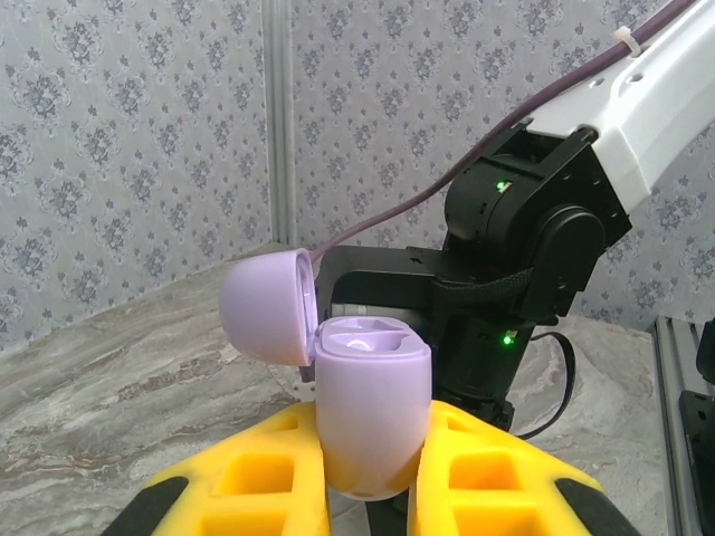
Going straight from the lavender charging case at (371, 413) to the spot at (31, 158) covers 651 mm.
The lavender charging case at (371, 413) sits 67 mm from the camera.
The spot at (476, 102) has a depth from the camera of 718 mm.
